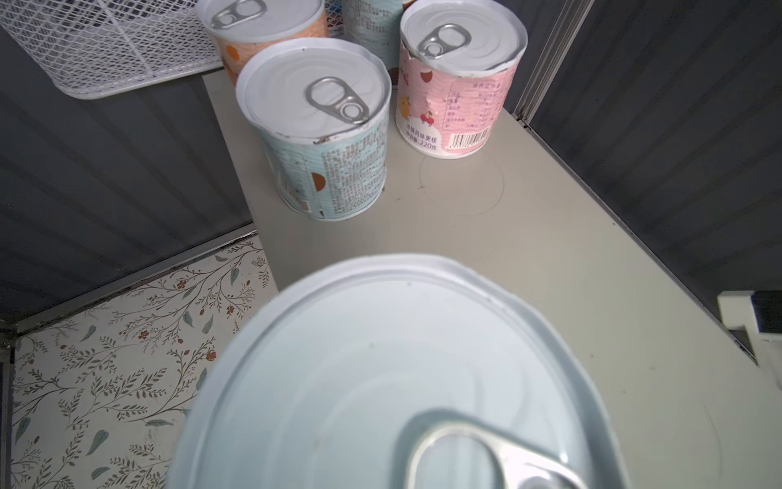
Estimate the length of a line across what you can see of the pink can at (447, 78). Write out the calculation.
Physical size ≈ 6.7 cm
Endpoints: (399, 76), (512, 81)
Size in the image = √((512 − 399)² + (81 − 76)²) = 113 px
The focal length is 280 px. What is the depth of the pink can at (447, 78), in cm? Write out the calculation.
Distance = focal length × physical size ÷ size in the image = 280 × 6.7 ÷ 113 = 16.6 cm
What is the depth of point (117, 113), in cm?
34.1
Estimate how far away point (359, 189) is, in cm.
16.3
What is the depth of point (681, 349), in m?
0.15
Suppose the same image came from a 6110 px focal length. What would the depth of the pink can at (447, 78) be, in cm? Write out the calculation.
Distance = focal length × physical size ÷ size in the image = 6110 × 6.7 ÷ 113 = 362.3 cm
